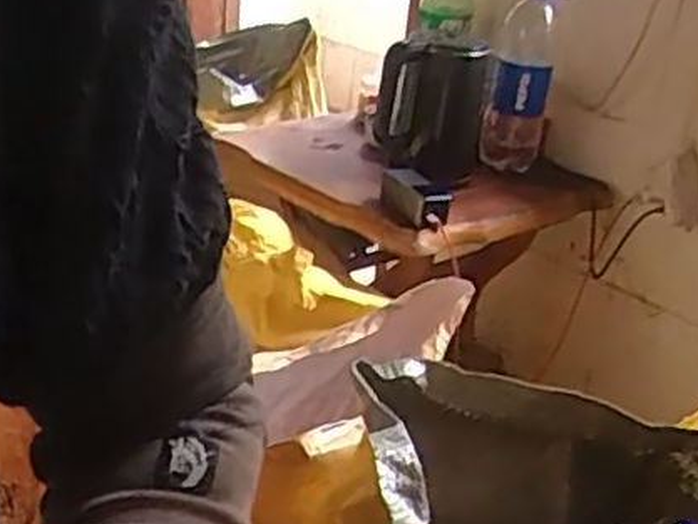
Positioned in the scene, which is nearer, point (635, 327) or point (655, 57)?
point (655, 57)

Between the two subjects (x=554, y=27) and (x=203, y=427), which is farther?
(x=554, y=27)

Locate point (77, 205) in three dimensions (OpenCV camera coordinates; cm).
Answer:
(-6.2, -1.3, 22.0)

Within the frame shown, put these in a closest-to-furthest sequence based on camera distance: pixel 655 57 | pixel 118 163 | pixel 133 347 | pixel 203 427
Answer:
pixel 118 163 < pixel 133 347 < pixel 203 427 < pixel 655 57

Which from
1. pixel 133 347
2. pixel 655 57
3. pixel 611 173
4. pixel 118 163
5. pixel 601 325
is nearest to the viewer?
pixel 118 163

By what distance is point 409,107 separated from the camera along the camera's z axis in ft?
4.87

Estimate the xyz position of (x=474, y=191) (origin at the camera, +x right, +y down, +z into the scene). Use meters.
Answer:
(0.195, -0.109, 1.525)

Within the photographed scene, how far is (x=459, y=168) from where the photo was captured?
153.3 cm

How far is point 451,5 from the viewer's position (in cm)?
165.3

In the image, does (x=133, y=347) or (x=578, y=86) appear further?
(x=578, y=86)

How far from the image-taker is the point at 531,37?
1.49 m

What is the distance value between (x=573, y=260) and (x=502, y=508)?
100.5cm

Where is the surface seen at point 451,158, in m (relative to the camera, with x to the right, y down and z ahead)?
(0.157, -0.160, 1.514)

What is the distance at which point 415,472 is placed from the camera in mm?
514

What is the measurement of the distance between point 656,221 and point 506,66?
335mm

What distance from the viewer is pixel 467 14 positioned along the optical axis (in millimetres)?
1626

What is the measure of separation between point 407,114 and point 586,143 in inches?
13.55

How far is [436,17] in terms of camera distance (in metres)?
1.68

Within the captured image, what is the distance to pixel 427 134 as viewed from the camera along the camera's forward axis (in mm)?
1489

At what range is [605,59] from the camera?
1.47 meters

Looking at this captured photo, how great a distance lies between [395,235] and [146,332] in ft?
3.69

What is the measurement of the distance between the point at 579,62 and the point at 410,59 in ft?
0.94

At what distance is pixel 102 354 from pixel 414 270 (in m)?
1.19
